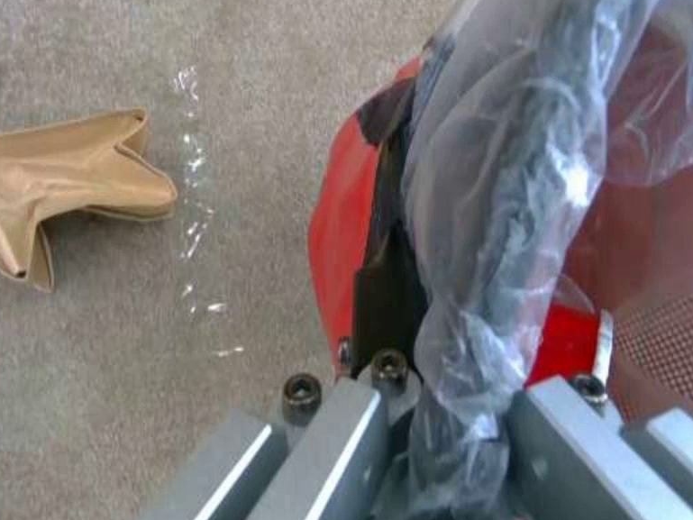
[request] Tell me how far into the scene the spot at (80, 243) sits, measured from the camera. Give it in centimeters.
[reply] The spot at (80, 243) sits about 35.8 cm away.
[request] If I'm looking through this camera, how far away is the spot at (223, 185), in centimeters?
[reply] That's 40.7 cm.
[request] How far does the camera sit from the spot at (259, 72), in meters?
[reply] 0.440 m from the camera.
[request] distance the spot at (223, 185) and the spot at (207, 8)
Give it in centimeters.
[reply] About 13.6 cm.
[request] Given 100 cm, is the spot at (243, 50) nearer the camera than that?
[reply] yes
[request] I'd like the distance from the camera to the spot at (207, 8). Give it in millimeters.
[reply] The camera is 432 mm from the spot at (207, 8).
